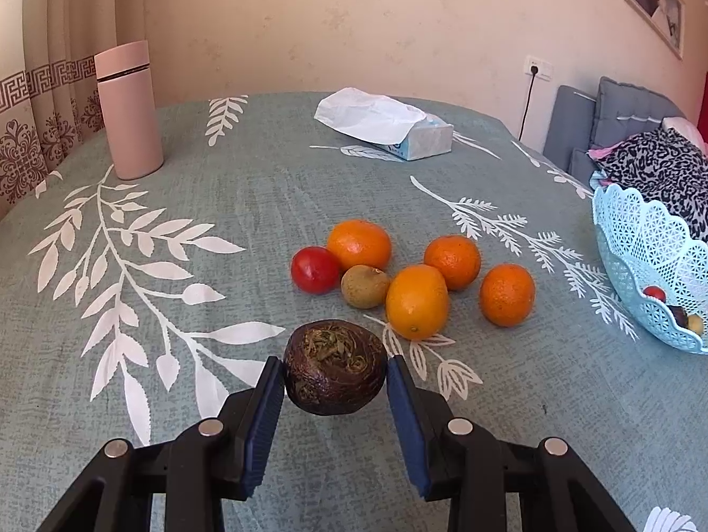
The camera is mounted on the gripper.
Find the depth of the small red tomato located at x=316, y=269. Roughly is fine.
193 millimeters.
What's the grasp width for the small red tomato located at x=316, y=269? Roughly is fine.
30 millimeters.
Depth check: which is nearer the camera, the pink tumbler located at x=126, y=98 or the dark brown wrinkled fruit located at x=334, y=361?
The dark brown wrinkled fruit.
